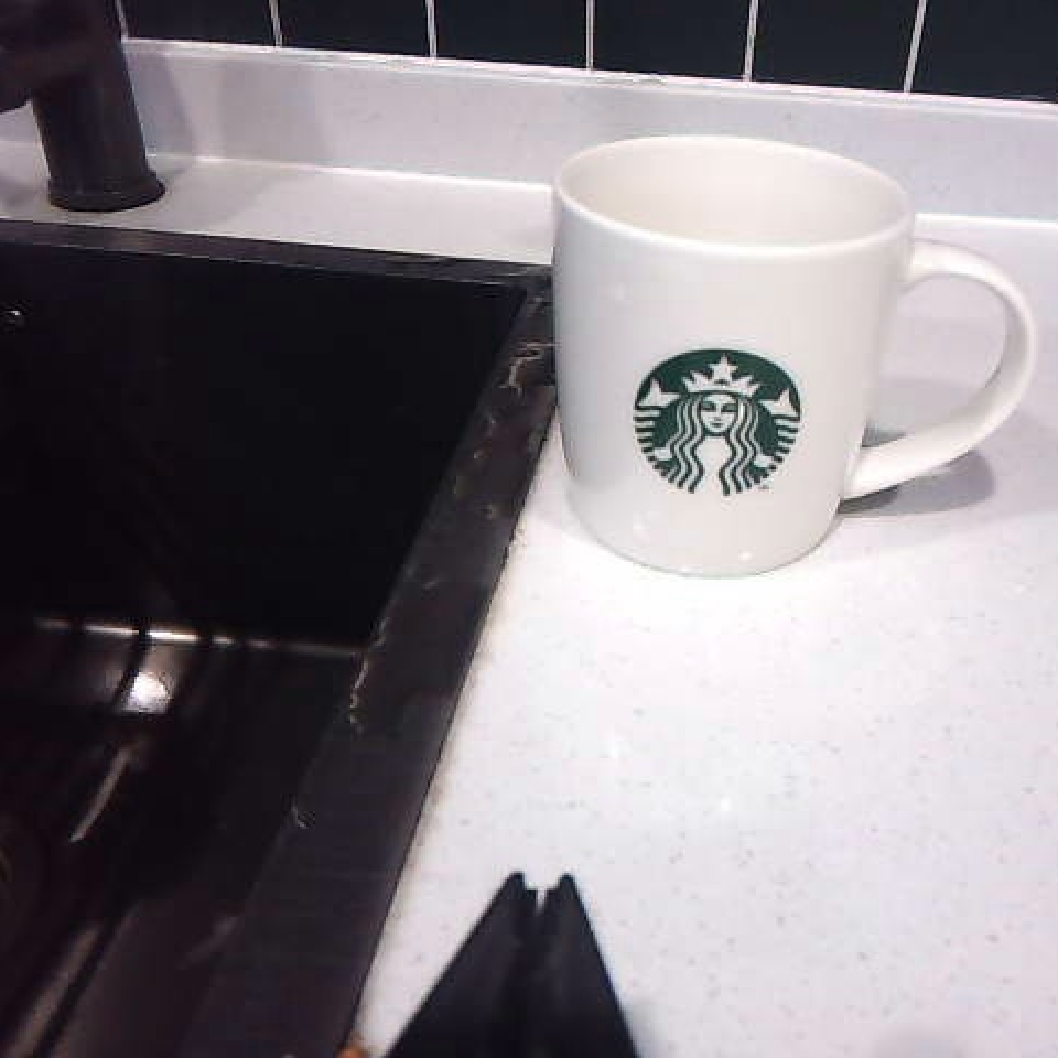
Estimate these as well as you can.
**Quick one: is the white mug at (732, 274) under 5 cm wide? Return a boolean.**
false

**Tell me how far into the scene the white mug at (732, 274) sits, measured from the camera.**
21.1 cm

